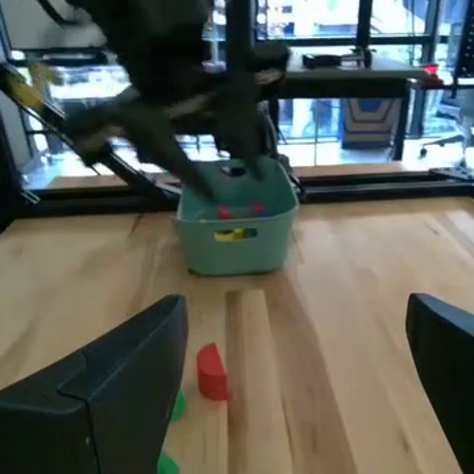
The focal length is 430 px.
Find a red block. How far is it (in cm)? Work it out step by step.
Pixel: (208, 361)
Endpoints: (208, 345), (214, 399)
Apparent span = sqrt((214 - 208)^2 + (399 - 345)^2) = 54 px
True span ≈ 4.3 cm
Distance = focal length * true span / apparent span = 430 * 4.3 / 54 = 34.2 cm
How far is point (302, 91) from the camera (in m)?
0.995
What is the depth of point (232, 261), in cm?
48.9
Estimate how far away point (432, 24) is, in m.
3.477
